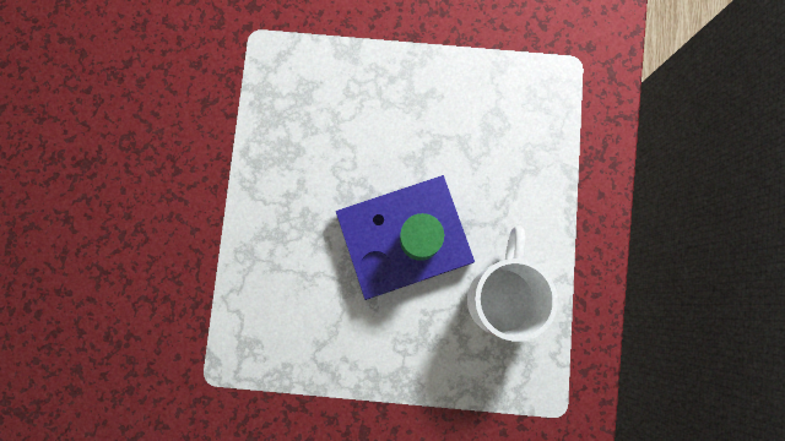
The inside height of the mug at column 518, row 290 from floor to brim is 7.2 cm.
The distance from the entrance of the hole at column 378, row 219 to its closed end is 1.6 cm.
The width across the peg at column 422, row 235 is 4.3 cm.
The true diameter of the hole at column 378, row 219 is 1.2 cm.
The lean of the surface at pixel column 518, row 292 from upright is 90°.
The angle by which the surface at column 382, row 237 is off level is 0°.
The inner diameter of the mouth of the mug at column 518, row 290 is 6.8 cm.
